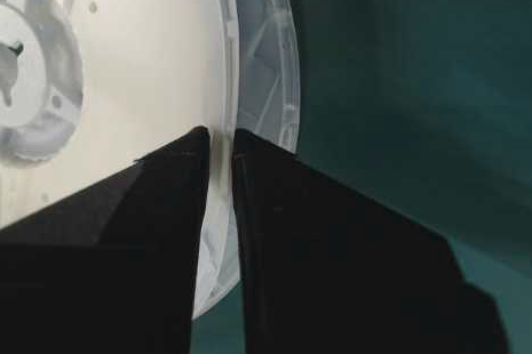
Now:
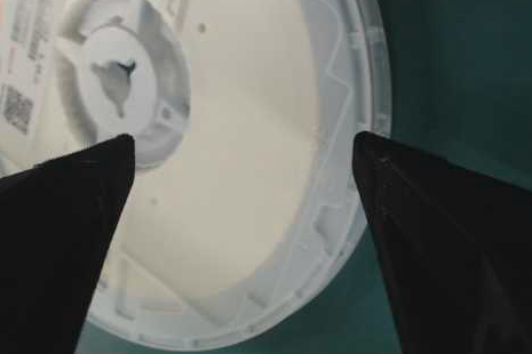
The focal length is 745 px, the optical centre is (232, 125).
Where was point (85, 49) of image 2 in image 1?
out of view
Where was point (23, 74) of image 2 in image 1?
out of view
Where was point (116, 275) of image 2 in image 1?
hidden
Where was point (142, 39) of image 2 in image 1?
[29, 18]
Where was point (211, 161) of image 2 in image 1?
[106, 155]
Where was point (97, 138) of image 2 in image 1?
out of view
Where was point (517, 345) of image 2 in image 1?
on the gripper
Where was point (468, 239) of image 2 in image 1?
on the gripper
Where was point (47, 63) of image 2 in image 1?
out of view
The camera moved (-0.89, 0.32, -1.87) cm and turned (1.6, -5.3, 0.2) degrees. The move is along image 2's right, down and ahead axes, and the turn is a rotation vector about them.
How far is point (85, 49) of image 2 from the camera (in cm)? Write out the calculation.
Same point in image 1: out of view, so can't triangulate
Depth ≈ 24.6 cm
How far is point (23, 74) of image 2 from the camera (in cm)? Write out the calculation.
Same point in image 1: out of view, so can't triangulate
Depth ≈ 26.6 cm
